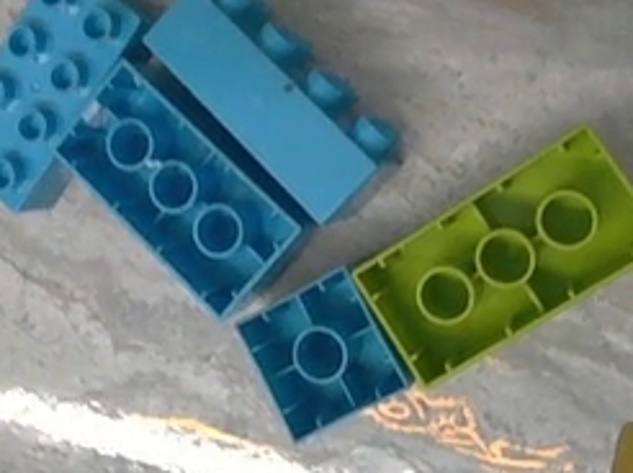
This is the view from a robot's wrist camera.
Query: Ignoring the half of the frame that the green brick at (x=567, y=224) is in, which half remains to look at, right or left?
Result: left
Query: Would choosing the green brick at (x=567, y=224) be an error if the request was for whichever of the green brick at (x=567, y=224) and the blue brick at (x=250, y=73) is further left in the image?
Result: yes
